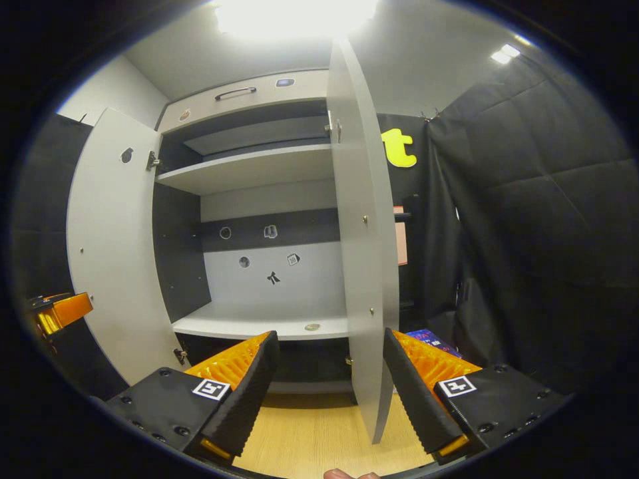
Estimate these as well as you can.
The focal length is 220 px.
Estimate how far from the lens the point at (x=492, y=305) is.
Approximately 67.9cm
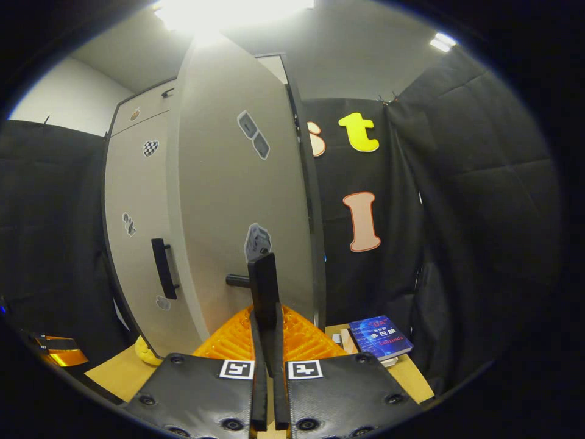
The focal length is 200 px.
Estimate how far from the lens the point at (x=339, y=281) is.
Approximately 89.6cm
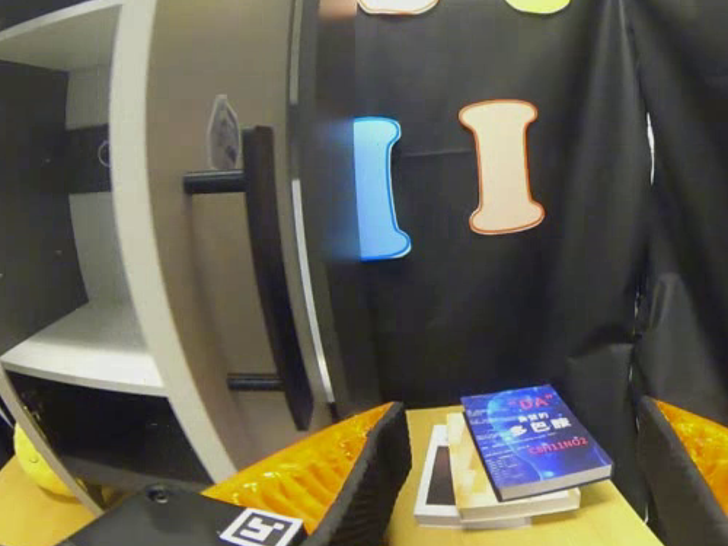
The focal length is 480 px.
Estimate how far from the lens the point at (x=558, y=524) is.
Approximately 57.1cm
